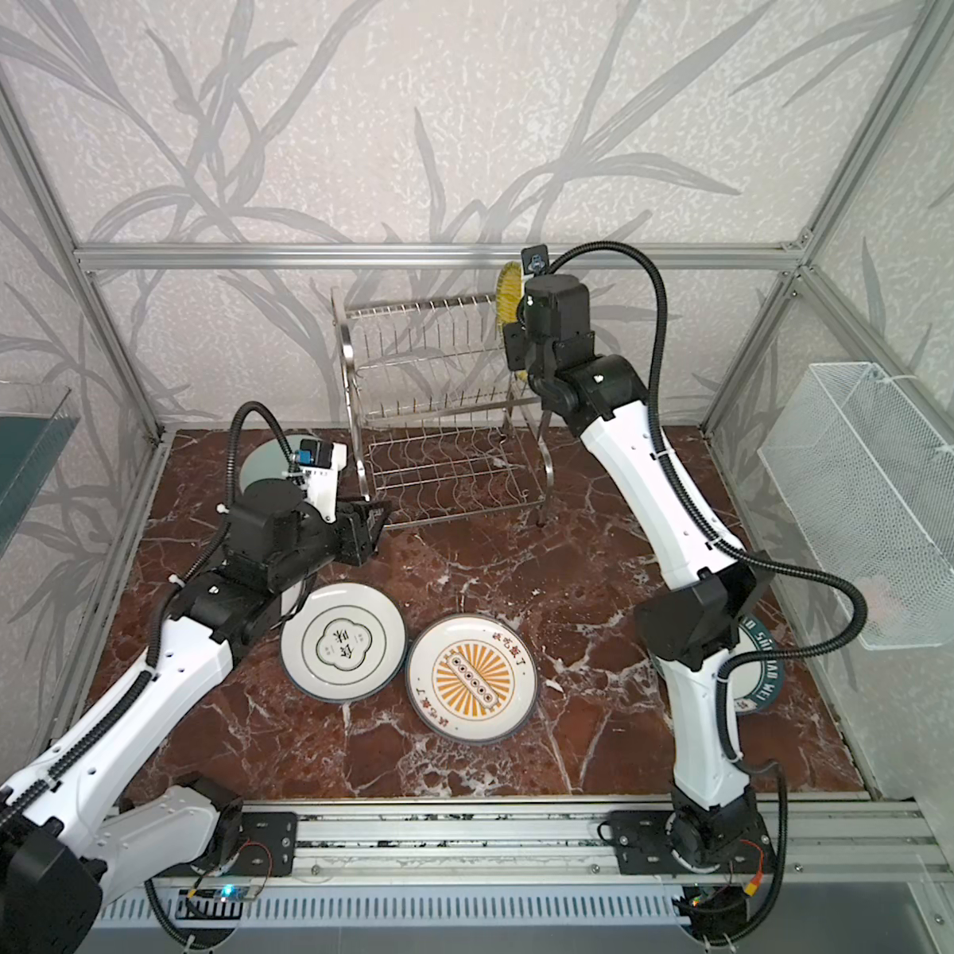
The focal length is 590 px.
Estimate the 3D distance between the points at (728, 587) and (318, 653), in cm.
59.0
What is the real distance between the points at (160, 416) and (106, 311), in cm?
26.4
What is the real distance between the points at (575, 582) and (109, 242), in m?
0.964
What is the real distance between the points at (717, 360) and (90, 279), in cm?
117.0
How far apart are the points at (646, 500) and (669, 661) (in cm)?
17.2
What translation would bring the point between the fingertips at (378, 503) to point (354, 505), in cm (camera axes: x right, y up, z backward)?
-2.4, 0.2, 8.1
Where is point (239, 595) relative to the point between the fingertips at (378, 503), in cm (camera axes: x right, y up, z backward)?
-12.2, -7.8, 20.0
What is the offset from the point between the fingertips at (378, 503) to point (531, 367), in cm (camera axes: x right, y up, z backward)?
17.6, 15.6, 10.0
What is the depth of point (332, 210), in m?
0.932
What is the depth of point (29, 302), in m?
0.886
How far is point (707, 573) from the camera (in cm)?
53.0
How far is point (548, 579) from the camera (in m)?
1.013
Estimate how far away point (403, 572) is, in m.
1.018
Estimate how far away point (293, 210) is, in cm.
93.0
